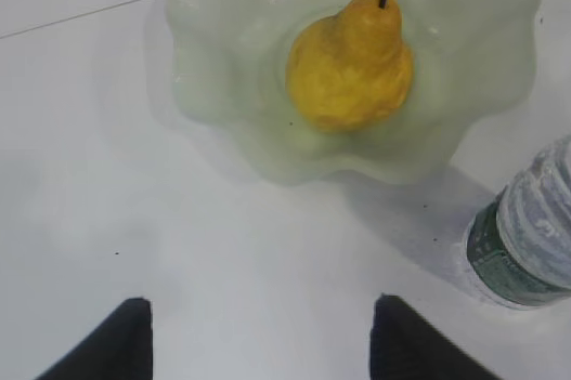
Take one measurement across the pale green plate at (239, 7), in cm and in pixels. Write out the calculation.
True size ≈ 20.3 cm
Edge pixels: (174, 67), (534, 67)
Size in pixels = 534 - 174 = 360 px
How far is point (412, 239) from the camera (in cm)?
31.9
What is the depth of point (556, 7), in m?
0.360
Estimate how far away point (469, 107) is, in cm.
30.5
